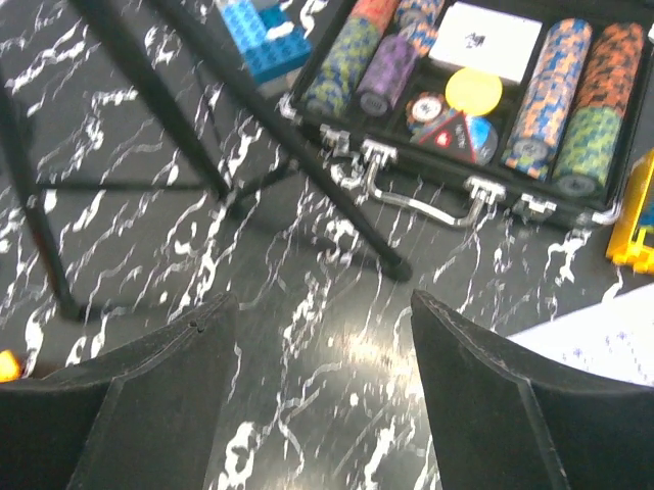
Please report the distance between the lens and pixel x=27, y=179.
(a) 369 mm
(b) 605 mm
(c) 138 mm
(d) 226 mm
(d) 226 mm

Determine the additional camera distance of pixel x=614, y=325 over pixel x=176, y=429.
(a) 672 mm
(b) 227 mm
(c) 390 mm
(b) 227 mm

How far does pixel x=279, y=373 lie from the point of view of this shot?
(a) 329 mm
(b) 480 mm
(a) 329 mm

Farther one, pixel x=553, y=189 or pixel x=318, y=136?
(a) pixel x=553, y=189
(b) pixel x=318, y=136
(b) pixel x=318, y=136

